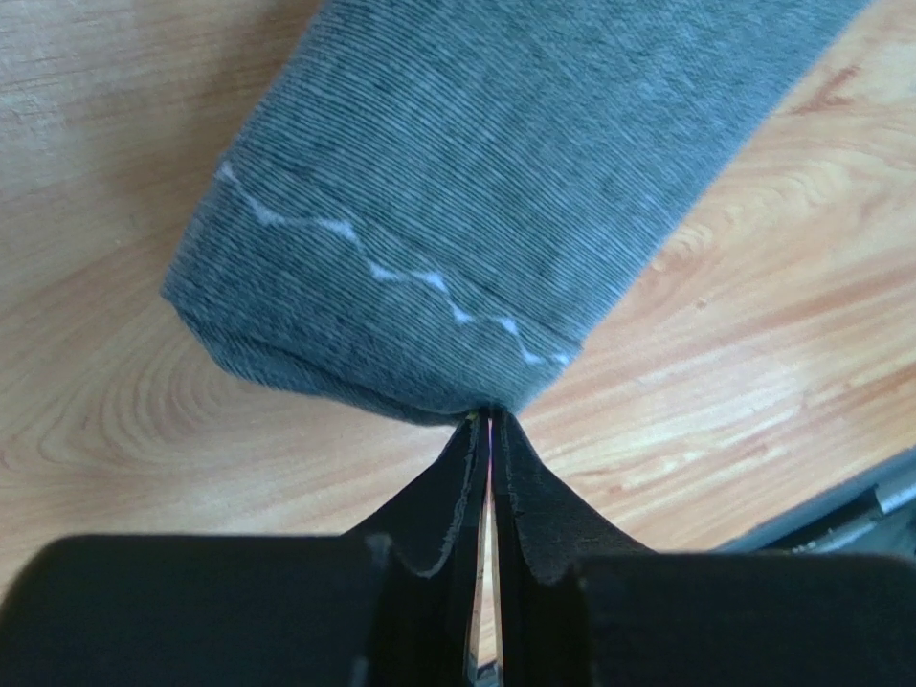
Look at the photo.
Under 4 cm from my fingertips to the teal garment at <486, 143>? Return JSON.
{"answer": false}
